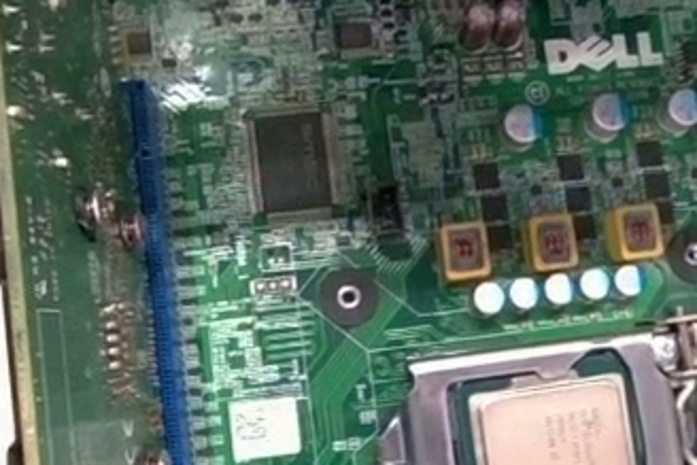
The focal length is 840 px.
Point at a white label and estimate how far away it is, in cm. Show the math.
Position in the image: (266, 425)
Opposite edges: (233, 432), (298, 427)
Size in the image = √((298 − 233)² + (432 − 427)²) = 65 px
Real size ≈ 1.3 cm
Depth = focal length × real size ÷ size in the image = 840 × 1.3 ÷ 65 = 16.8 cm
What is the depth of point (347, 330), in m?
0.17
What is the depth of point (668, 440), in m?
0.17
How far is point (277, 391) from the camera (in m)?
0.17
